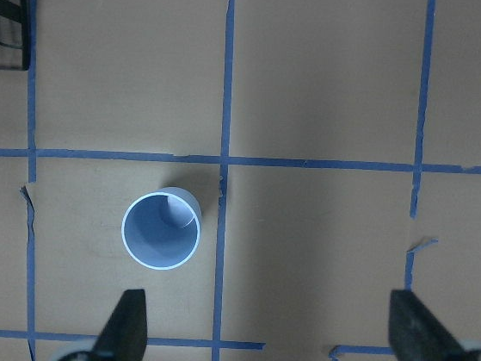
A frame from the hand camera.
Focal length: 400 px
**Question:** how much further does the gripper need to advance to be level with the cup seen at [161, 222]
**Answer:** 0.332 meters

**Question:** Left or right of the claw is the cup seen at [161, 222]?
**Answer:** Left

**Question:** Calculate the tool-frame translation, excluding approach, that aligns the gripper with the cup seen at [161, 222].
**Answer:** Left 0.105 meters; down 0.064 meters

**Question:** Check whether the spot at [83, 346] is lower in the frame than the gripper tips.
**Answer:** Yes

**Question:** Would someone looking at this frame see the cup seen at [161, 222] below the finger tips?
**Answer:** No

